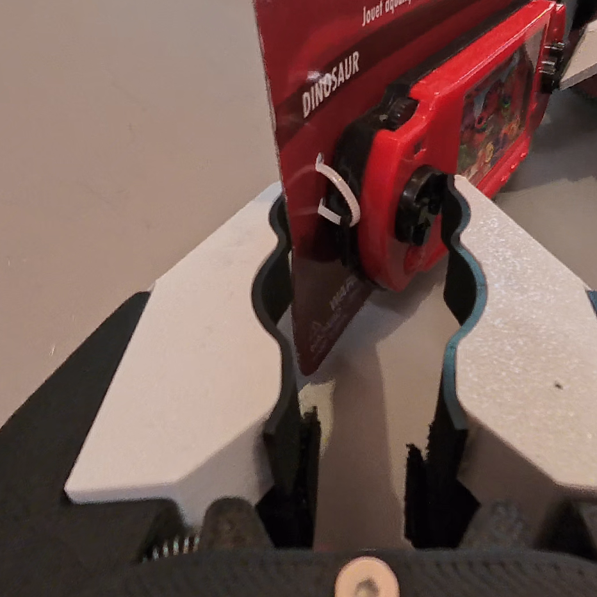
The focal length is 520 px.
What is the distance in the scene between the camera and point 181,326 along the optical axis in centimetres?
9.0

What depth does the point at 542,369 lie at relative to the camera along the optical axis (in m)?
0.075

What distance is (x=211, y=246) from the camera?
0.107m

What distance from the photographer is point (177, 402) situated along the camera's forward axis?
0.255ft

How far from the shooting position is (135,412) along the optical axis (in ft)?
0.254

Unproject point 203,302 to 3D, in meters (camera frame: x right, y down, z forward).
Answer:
(-0.016, 0.000, 0.094)

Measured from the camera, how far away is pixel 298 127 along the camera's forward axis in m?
0.109

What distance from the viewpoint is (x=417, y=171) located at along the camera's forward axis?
0.422 feet

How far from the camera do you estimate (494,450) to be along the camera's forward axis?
0.067 m

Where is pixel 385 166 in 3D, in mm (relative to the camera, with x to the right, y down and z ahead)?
(21, -32, 121)

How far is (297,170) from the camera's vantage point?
0.114m
